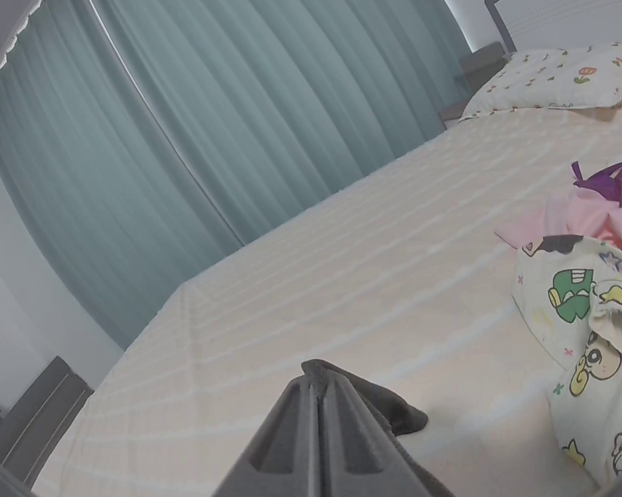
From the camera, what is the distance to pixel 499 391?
0.143 meters

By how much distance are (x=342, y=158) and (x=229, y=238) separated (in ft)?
2.577

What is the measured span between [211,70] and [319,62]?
0.563 m

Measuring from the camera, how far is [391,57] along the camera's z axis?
1.074m

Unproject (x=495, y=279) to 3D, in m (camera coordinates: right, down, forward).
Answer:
(0.196, 0.033, 0.229)

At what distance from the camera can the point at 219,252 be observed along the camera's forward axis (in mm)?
1467

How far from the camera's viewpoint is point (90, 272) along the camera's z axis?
1558mm

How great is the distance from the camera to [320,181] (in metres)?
1.301

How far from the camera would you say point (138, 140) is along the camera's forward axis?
121.9cm

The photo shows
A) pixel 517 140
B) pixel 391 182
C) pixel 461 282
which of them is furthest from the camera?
pixel 391 182

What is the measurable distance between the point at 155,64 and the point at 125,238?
1.109 meters

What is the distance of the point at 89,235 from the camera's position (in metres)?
1.443

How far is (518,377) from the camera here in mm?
141

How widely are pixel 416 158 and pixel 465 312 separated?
2.301 ft

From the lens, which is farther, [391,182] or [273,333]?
[391,182]

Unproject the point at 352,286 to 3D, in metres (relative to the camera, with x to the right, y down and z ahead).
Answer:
(0.064, 0.058, 0.377)

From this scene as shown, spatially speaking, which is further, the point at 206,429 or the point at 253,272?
the point at 253,272

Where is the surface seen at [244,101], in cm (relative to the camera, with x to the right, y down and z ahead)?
(-34.3, -75.5, 115.2)

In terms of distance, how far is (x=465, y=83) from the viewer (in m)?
1.130

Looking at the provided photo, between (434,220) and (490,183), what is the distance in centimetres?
13.2

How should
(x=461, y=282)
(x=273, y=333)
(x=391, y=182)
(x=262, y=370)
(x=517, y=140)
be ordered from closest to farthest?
(x=461, y=282) → (x=262, y=370) → (x=273, y=333) → (x=517, y=140) → (x=391, y=182)

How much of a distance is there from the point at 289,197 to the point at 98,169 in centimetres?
127.9

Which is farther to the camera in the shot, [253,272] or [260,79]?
[260,79]
